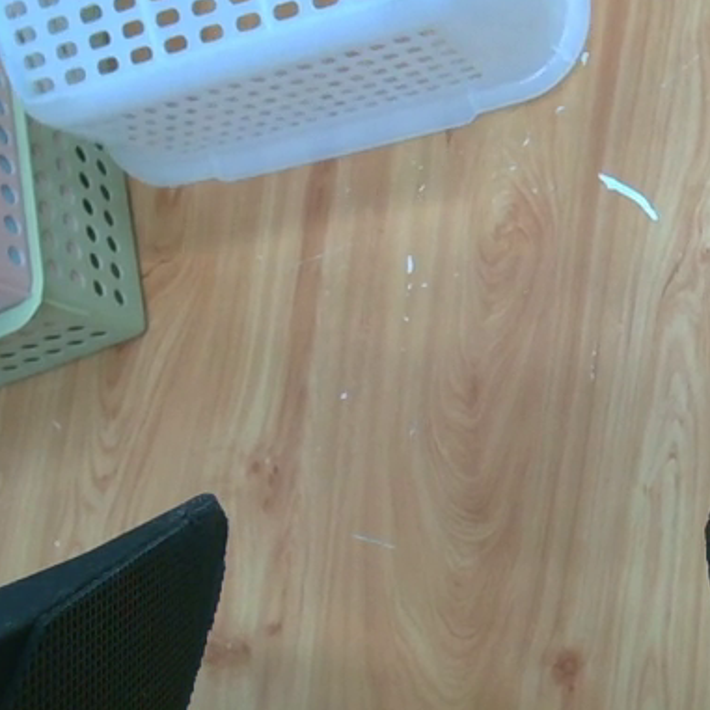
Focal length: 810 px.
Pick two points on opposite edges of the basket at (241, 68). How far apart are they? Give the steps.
True size ≈ 24.1 cm
Opposite edges: (10, 70), (567, 70)
Size in the image = 567 - 10 = 557 px
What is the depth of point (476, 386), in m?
0.37
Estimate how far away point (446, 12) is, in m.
0.30
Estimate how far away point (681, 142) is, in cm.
35.4
